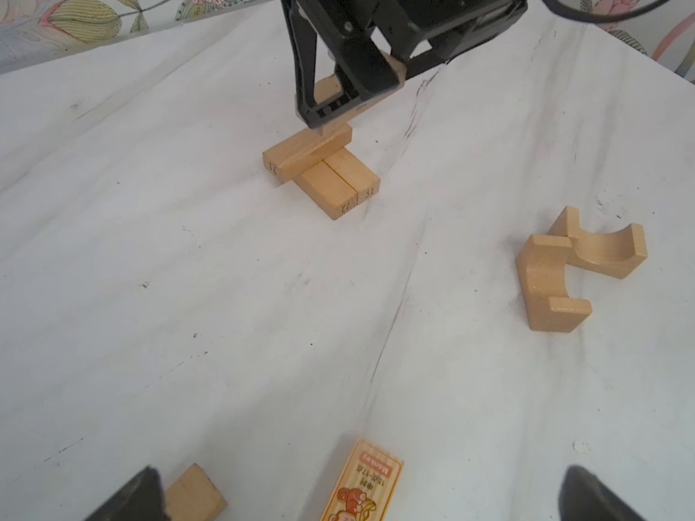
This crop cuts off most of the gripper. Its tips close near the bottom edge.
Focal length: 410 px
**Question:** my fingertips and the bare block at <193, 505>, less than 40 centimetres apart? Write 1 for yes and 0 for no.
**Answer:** 1

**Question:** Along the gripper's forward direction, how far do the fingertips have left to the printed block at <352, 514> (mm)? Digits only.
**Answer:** 68

